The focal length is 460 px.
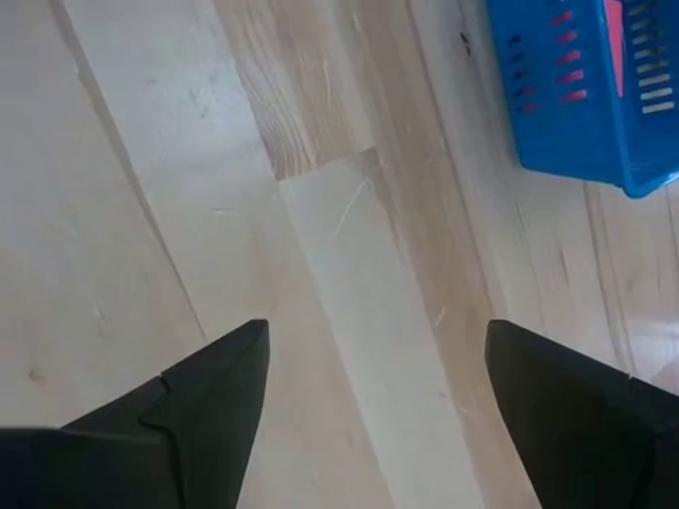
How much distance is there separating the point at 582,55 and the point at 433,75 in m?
0.06

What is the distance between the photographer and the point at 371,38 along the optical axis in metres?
0.18

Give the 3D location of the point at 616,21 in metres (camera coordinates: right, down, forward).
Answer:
(0.113, -0.095, 0.187)

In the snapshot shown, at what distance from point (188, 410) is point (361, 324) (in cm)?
12.6

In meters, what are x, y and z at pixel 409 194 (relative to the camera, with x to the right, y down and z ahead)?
(0.029, -0.025, 0.192)

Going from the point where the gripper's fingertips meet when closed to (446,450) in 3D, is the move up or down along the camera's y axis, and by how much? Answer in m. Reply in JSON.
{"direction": "down", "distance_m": 0.071}

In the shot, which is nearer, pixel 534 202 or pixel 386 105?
pixel 386 105

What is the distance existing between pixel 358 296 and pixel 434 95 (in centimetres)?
9.0

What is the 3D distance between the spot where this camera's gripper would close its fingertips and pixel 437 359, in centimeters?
10.4

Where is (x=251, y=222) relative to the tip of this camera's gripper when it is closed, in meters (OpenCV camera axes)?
(-0.041, -0.031, 0.054)

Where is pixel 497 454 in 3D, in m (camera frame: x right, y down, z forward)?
(0.078, 0.098, 0.225)

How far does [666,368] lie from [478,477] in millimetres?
156

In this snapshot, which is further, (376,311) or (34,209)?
(376,311)

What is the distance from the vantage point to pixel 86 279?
14.1 cm

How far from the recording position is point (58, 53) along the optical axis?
0.13m

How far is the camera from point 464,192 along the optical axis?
20.4 centimetres

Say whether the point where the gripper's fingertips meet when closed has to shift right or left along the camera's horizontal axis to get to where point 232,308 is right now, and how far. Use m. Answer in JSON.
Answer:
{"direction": "left", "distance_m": 0.048}

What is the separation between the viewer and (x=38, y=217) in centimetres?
13.5

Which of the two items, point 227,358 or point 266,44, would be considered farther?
point 266,44

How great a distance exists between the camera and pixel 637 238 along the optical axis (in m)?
0.26

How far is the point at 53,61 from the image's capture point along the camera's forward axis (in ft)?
0.44

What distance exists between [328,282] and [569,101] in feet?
0.38

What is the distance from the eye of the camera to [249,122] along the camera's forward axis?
0.16 meters

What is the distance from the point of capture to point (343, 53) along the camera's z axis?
17.4 cm

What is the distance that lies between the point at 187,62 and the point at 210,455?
0.416 feet

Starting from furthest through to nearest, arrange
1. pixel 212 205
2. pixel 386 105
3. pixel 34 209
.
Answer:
1. pixel 386 105
2. pixel 212 205
3. pixel 34 209

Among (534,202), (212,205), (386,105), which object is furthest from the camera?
(534,202)
